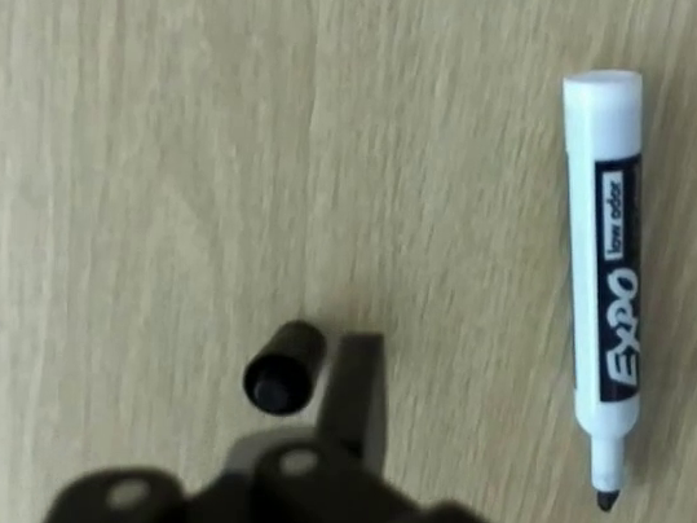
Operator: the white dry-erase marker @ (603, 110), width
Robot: About 1.6cm.
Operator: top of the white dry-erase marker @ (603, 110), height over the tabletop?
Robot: It reaches 1.9cm.
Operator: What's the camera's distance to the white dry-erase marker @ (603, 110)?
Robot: 21.7cm.
